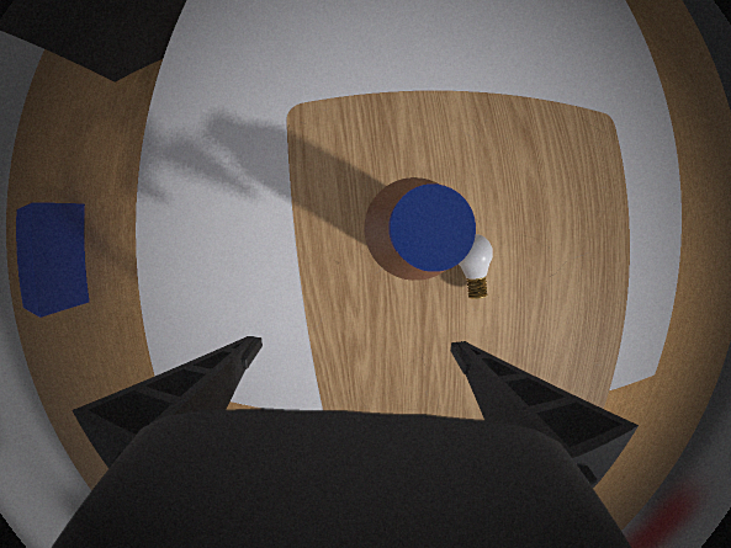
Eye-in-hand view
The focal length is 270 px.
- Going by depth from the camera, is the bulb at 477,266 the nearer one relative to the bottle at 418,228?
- No
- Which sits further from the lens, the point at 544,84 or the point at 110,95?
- The point at 110,95
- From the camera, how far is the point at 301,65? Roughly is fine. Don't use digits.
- Two hundred millimetres
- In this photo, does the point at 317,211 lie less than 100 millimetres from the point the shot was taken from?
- No
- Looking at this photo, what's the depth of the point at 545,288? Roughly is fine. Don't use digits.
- Two hundred twenty-five millimetres
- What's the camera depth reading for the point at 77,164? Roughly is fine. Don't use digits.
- Nine hundred eighty-nine millimetres
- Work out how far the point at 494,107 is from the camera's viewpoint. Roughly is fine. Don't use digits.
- Two hundred one millimetres
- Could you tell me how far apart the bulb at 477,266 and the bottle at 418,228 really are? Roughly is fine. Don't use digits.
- One hundred twenty-seven millimetres
